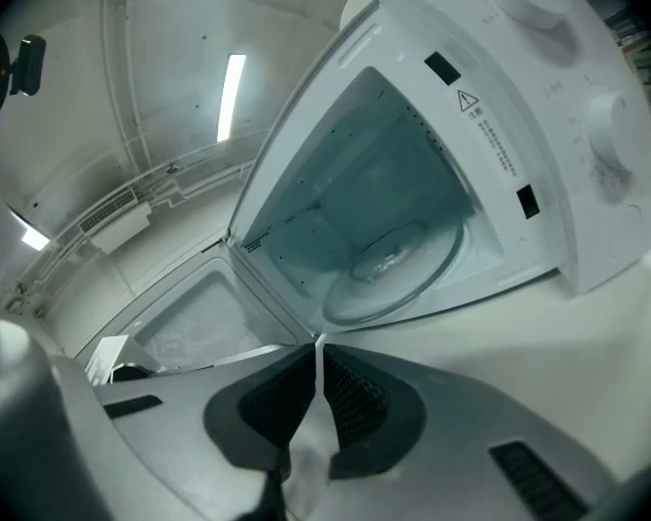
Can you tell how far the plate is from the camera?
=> 11 inches
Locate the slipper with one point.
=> No slipper in view, so I can't say.
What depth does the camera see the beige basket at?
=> I don't see the beige basket anywhere in the frame.
